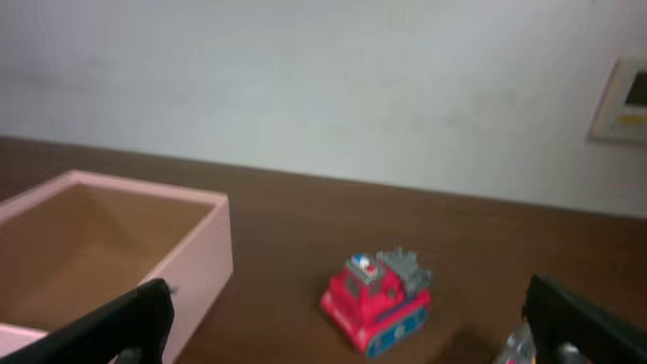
sideways alignment to the red toy truck at 377,296 (cm) = right 3.3
the red toy truck at 377,296 depth along approach from fingertips (cm) = 16.5
